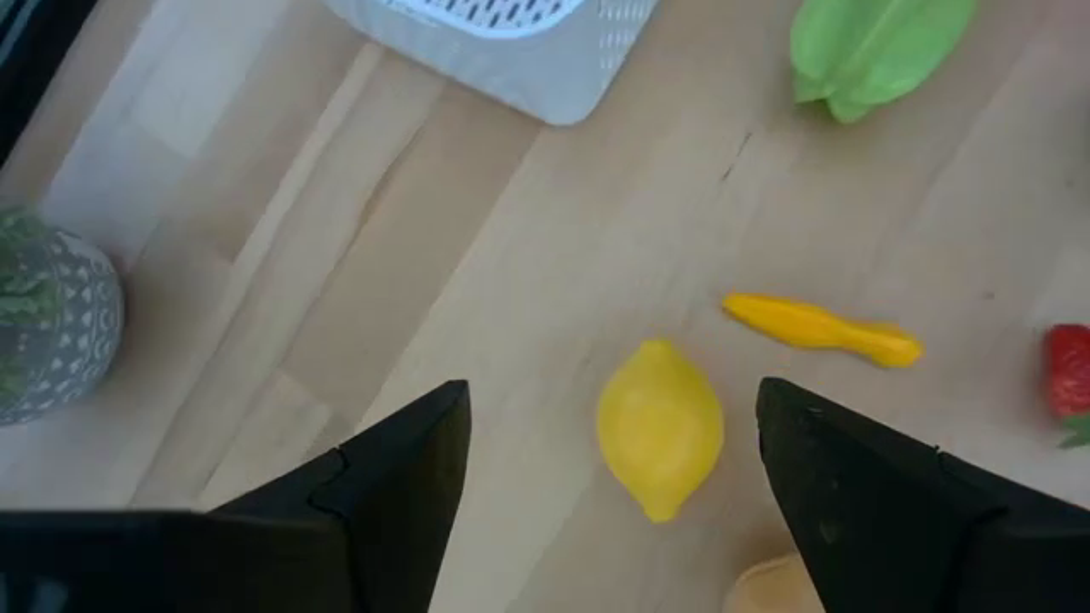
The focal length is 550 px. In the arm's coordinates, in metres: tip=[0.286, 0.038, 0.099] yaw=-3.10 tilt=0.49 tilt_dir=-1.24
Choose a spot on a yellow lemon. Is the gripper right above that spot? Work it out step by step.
Yellow lemon: at (658, 424)
Going straight down, the gripper lands at: (615, 396)
Gap right in the picture ~ 0.015 m
Gap up in the picture ~ -0.010 m
Picture right, in the arm's axes = (cos(yaw), sin(yaw)) = (cos(-3.10), sin(-3.10)) = (-0.999, -0.042)
Picture up, in the arm's axes = (-sin(yaw), cos(yaw)) = (0.042, -0.999)
Move = gap right * picture right + gap up * picture up = 0.015 * (-0.999, -0.042) + (-0.010) * (0.042, -0.999) = (-0.015, 0.009) m
Goal = tip + move = (0.286, 0.038) + (-0.015, 0.009) = (0.271, 0.047) m
Distance to move = sqrt((-0.015)**2 + 0.009**2) = 0.017 m
Lined up (within 0.02 m)? 0.017 < 0.02, so yes
